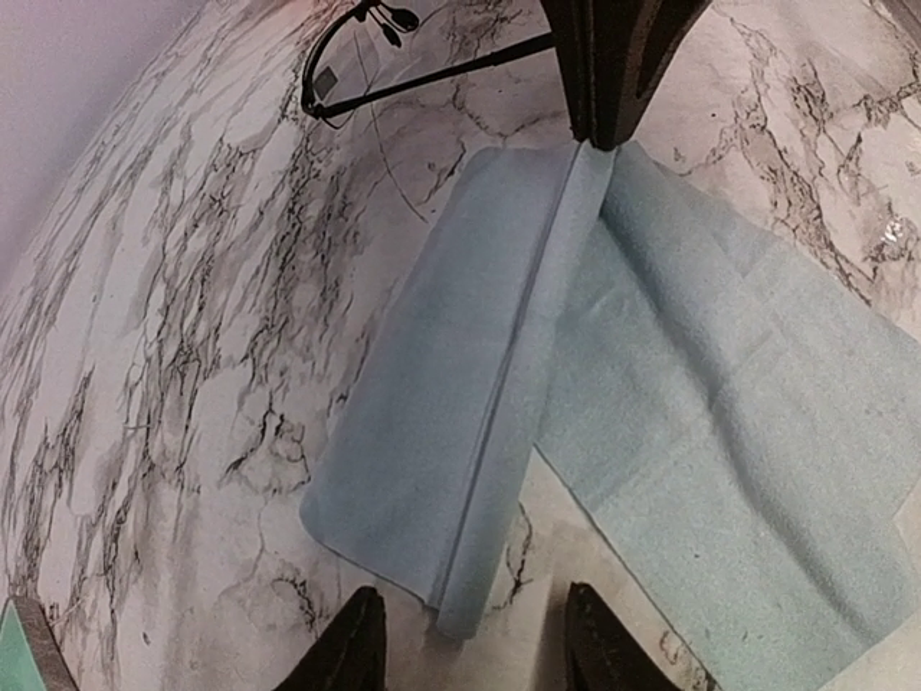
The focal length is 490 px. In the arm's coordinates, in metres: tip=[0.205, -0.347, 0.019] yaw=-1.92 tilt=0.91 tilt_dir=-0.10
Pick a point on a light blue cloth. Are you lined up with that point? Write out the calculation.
Light blue cloth: pixel (730, 406)
Where the gripper would land if it went straight down: (487, 605)
Gap right in the image ≈ 0.059 m
Gap up in the image ≈ 0.040 m
Image right, in the arm's axes = (cos(yaw), sin(yaw)) = (cos(-1.92), sin(-1.92)) = (-0.342, -0.940)
Image up, in the arm's axes = (-sin(yaw), cos(yaw)) = (0.940, -0.342)
Move = gap right × image right + gap up × image up = 0.059 × (-0.342, -0.940) + 0.040 × (0.940, -0.342) = (0.017, -0.069) m
New position = tip + move = (0.205, -0.347) + (0.017, -0.069) = (0.222, -0.416) m
Distance to move = √(0.017² + (-0.069)²) = 0.071 m
Lined up (within 0.02 m)? 0.071 ≥ 0.02, so no
